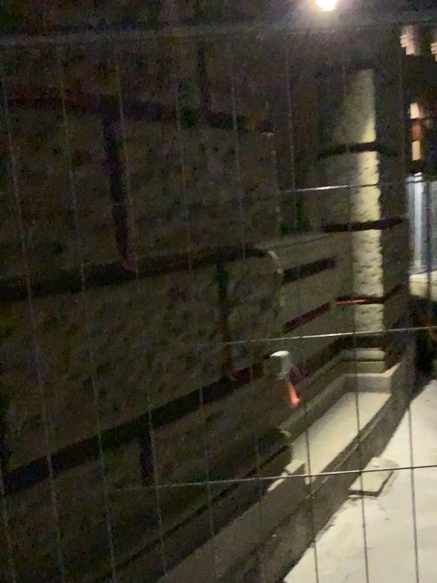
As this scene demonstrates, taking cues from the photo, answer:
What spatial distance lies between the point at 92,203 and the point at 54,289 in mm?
275

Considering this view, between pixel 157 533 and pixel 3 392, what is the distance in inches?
21.4

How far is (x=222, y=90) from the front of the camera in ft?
9.68

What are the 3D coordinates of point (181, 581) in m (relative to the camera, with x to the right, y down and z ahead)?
(-0.13, 1.04, 2.58)

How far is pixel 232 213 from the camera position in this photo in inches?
115

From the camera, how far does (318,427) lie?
13.6ft

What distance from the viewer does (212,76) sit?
287 cm

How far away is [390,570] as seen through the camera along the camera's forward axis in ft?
10.2

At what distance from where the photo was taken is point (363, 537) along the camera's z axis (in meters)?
2.38

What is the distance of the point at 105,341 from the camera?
226cm

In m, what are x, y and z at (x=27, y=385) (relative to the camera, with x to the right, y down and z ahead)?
(-0.50, 0.25, 1.91)

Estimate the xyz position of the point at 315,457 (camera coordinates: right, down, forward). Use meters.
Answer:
(0.50, 0.86, 3.75)

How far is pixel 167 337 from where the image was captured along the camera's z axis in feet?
8.29

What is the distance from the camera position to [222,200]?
285cm
